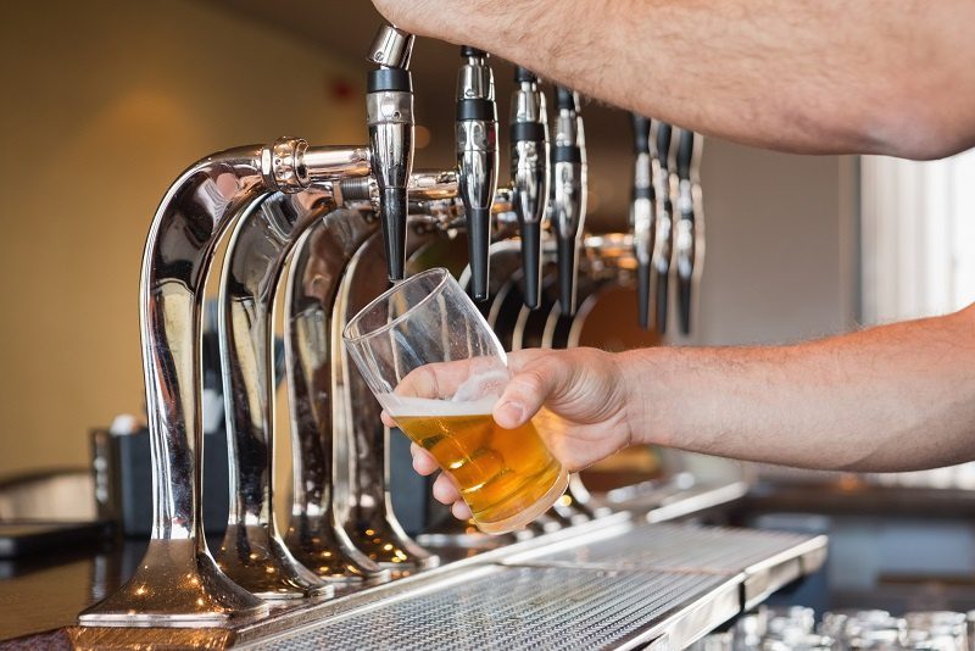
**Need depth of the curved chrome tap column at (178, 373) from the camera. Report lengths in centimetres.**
121.1 centimetres

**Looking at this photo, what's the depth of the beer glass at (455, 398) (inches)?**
44.1 inches

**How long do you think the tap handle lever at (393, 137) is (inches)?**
5.7 inches

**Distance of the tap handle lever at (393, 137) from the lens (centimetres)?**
116.5 centimetres

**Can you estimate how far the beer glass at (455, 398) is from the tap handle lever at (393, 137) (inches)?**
6.2 inches

